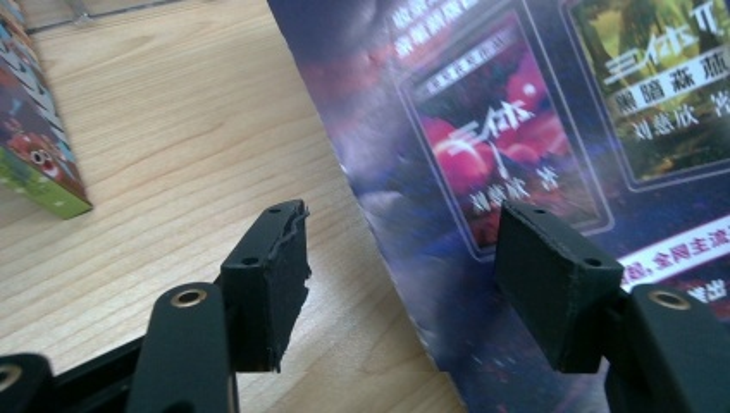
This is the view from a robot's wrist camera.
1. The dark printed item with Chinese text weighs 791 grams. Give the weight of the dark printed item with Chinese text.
791 grams
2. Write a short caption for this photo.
Open gripper above a printed sheet on a wooden table
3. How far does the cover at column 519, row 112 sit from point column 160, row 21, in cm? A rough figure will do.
23 cm
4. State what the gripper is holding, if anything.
The gripper's jaws are open and it isn't holding anything.
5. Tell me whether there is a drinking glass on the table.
No, there isn't.
